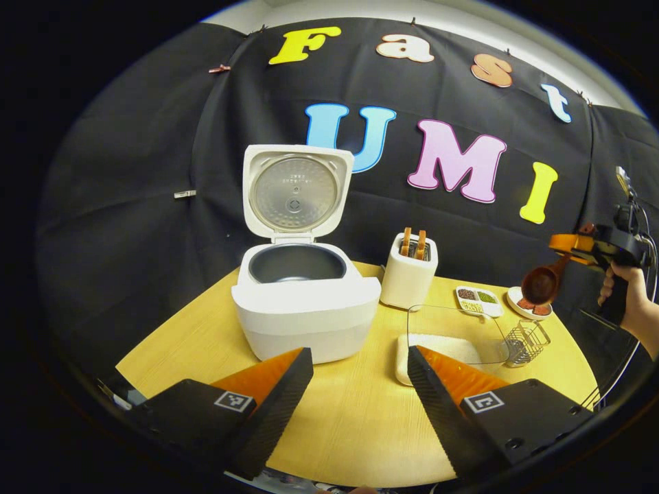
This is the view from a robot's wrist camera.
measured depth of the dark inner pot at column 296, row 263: 53.2 cm
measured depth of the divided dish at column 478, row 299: 62.3 cm
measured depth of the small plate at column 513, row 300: 61.4 cm
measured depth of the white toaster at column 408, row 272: 51.6 cm
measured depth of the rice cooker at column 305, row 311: 26.7 cm
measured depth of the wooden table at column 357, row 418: 26.3 cm
